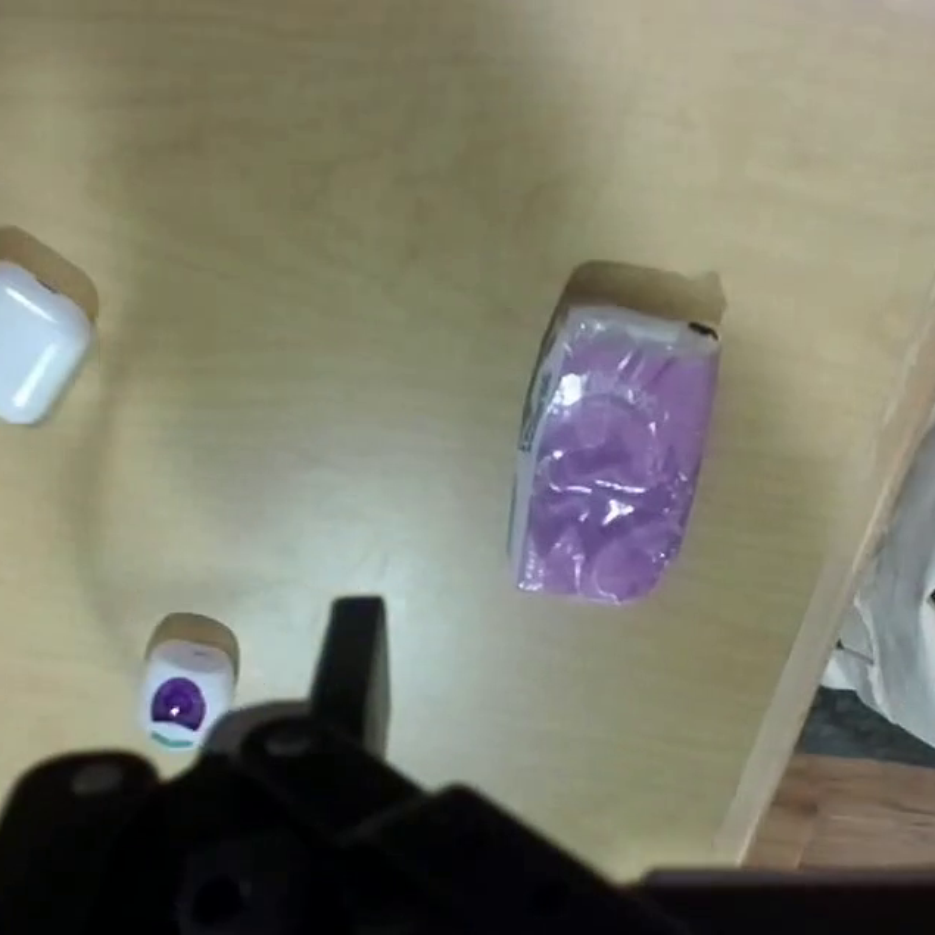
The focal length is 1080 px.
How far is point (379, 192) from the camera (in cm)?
37.6
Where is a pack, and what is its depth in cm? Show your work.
Pixel: (619, 461)
Edge pixels: (580, 598), (638, 311)
Span in pixels = sqrt((638 - 580)^2 + (598 - 311)^2) = 293 px
Physical span ≈ 11.4 cm
Distance = focal length * physical span / span in pixels = 1080 * 11.4 / 293 = 42.0 cm
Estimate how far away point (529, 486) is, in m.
0.405
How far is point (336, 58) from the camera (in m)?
0.356
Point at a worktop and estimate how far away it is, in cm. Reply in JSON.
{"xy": [312, 133], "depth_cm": 36.7}
